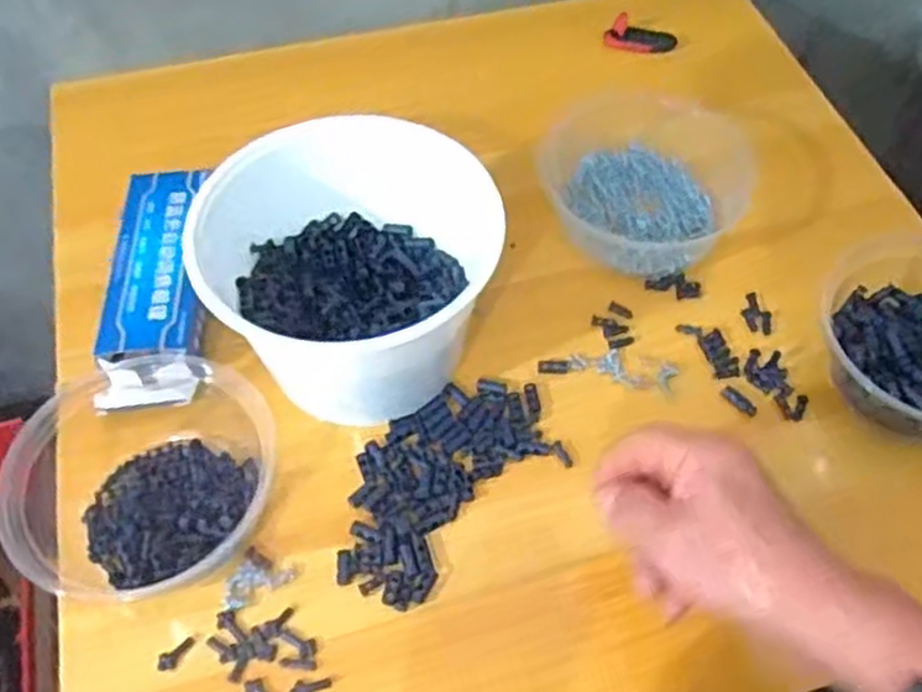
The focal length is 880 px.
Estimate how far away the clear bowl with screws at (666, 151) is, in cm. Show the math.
Opposite edges: (537, 172), (757, 172)
Real size parallel to the image plane ~ 15.2 cm
Size in the image = 757 - 537 = 220 px
Distance = focal length * real size / size in the image = 880 * 15.2 / 220 = 60.8 cm
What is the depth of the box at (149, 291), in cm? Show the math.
Opposite edges: (151, 173), (143, 407)
Real size parallel to the image plane ~ 15.1 cm
Size in the image = sqrt((151 - 143)**2 + (407 - 173)**2) = 234 px
Distance = focal length * real size / size in the image = 880 * 15.1 / 234 = 56.8 cm
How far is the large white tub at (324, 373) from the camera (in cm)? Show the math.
Opposite edges: (182, 248), (504, 248)
Real size parallel to the image plane ~ 19.0 cm
Size in the image = 504 - 182 = 322 px
Distance = focal length * real size / size in the image = 880 * 19.0 / 322 = 51.9 cm
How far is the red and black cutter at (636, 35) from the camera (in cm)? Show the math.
Opposite edges: (612, 22), (674, 50)
Real size parallel to the image plane ~ 5.6 cm
Size in the image = sqrt((674 - 612)**2 + (50 - 22)**2) = 68 px
Distance = focal length * real size / size in the image = 880 * 5.6 / 68 = 72.5 cm
